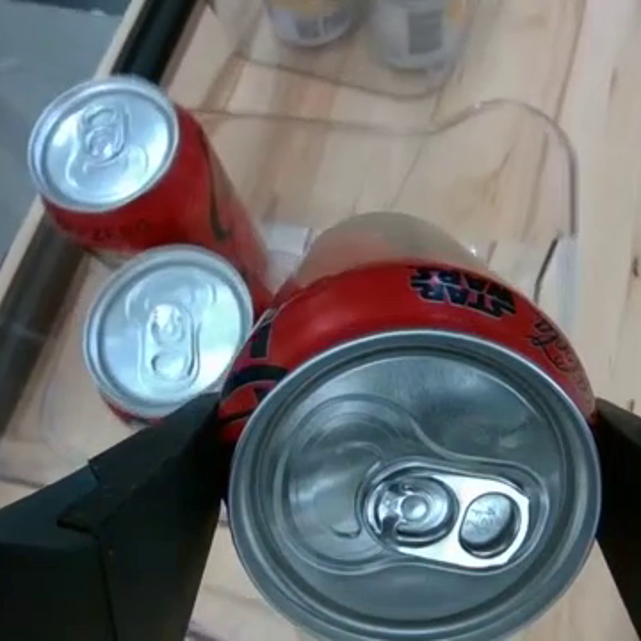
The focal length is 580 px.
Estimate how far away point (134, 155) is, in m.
0.198
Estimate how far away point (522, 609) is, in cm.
8.6
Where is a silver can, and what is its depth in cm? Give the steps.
Location: (413, 495)
Edges: (230, 484), (599, 484)
Size in pixels = 599 − 230 = 369 px
Actual size ≈ 5.3 cm
Depth = focal length × actual size / size in pixels = 580 × 5.3 / 369 = 8.3 cm
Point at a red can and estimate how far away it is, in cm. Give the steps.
Location: (129, 177)
Edges: (82, 244), (223, 169)
Size in pixels = √((223 − 82)² + (244 − 169)²) = 160 px
Actual size ≈ 5.9 cm
Depth = focal length × actual size / size in pixels = 580 × 5.9 / 160 = 21.4 cm
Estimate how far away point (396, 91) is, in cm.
34.6
